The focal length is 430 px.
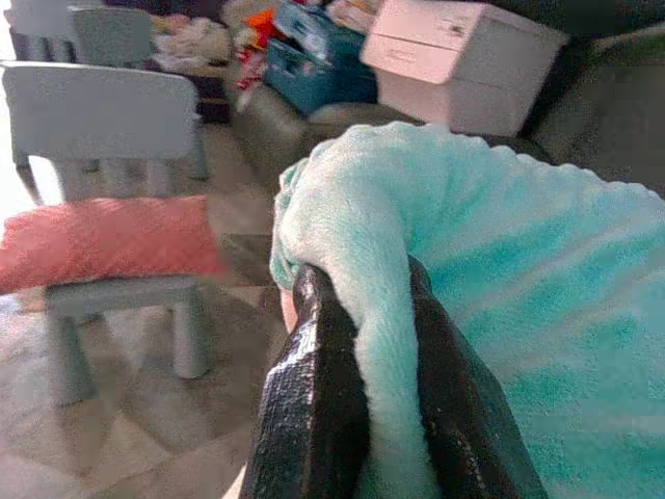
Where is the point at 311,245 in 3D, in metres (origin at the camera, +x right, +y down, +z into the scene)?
(-0.005, -0.001, 0.078)

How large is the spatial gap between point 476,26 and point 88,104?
89.7 centimetres

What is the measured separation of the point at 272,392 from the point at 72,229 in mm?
1008

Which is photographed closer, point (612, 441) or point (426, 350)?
point (426, 350)

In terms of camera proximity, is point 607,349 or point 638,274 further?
point 638,274

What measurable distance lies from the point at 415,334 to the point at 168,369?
117.3 cm

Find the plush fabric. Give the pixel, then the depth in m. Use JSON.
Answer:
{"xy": [384, 343], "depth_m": 0.061}

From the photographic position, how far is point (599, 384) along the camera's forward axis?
0.09 metres

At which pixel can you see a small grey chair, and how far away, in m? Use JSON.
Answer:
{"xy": [114, 114], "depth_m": 0.943}

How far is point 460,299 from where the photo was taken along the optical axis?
0.11 meters

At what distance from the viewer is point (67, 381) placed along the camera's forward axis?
96.0cm

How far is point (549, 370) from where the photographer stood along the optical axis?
0.10m

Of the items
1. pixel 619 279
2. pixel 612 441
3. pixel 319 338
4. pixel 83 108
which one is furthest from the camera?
pixel 83 108

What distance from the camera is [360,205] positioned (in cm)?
7.9

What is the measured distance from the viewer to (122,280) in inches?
35.70

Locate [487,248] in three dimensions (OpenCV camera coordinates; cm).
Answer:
(4.1, 0.0, 11.4)

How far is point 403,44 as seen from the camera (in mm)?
1146

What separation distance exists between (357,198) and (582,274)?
0.07 metres

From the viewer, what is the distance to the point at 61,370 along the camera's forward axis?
94.5 cm
